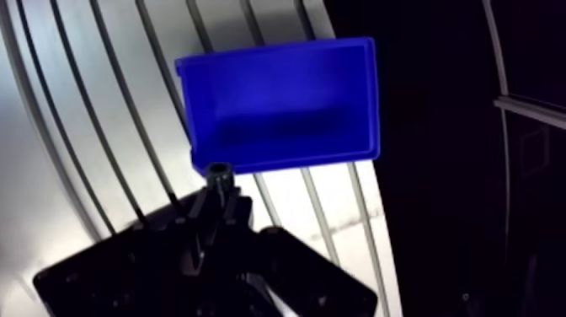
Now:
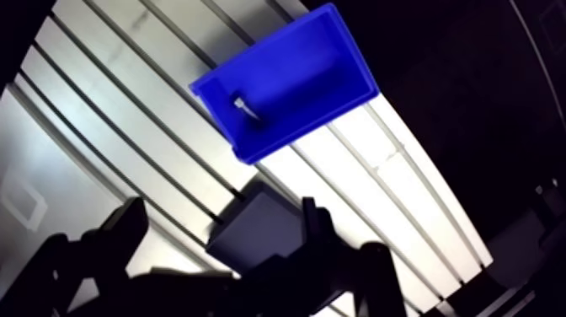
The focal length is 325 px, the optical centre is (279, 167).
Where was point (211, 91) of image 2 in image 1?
[194, 78]
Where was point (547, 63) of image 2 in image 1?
[513, 182]
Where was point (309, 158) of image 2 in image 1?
[268, 194]
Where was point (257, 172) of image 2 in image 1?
[206, 186]
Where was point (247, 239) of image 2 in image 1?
hidden
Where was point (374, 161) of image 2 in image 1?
[333, 223]
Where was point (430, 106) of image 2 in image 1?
[388, 182]
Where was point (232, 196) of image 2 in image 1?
[168, 201]
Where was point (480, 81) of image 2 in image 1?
[444, 176]
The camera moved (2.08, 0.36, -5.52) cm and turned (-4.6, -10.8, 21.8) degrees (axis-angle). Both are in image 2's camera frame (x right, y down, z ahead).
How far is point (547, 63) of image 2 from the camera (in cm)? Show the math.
In image 1: (513, 182)
Lens distortion: too large to triangulate
Depth by eye ≈ 122.0 cm
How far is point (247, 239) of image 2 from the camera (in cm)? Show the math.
In image 1: hidden, so can't triangulate
Depth by eye ≈ 44.2 cm
